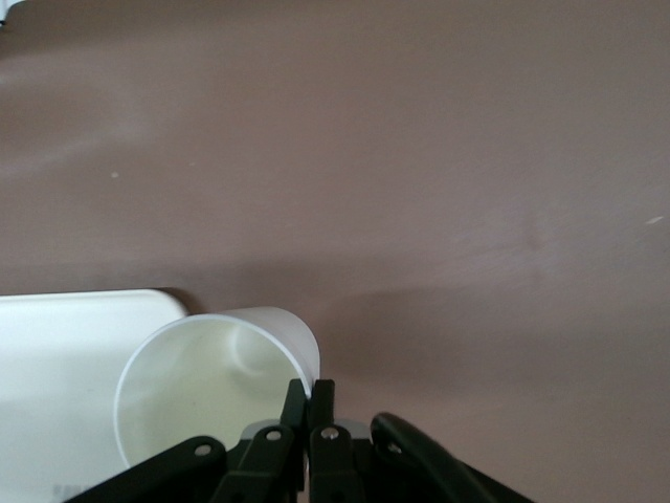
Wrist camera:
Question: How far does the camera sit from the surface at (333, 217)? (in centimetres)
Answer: 28.8 centimetres

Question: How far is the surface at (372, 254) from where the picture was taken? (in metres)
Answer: 0.284 metres

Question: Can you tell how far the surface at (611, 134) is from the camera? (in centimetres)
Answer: 26.4 centimetres

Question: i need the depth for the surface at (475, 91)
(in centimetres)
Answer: 27.7 centimetres

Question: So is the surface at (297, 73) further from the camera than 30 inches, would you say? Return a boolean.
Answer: false

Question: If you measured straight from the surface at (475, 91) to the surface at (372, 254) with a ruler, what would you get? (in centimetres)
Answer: 13.2 centimetres

